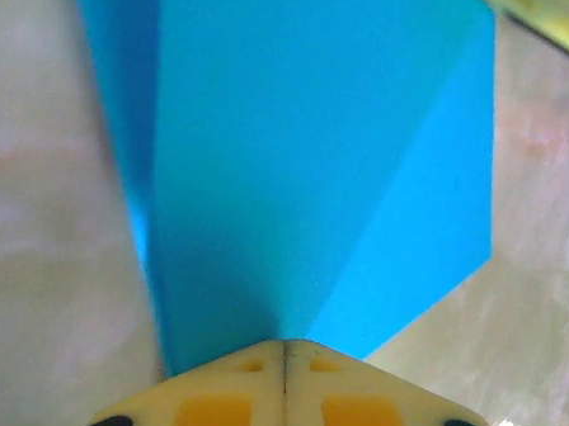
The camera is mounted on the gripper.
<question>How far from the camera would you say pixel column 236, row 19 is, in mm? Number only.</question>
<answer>72</answer>
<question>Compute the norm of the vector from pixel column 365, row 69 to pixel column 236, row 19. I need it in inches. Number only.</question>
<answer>1.2</answer>
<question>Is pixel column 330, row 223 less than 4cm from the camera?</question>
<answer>No.</answer>
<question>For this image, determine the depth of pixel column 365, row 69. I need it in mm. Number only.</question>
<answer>92</answer>
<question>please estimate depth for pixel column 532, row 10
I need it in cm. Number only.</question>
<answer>9.8</answer>
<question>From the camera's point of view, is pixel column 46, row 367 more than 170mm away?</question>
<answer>No.</answer>
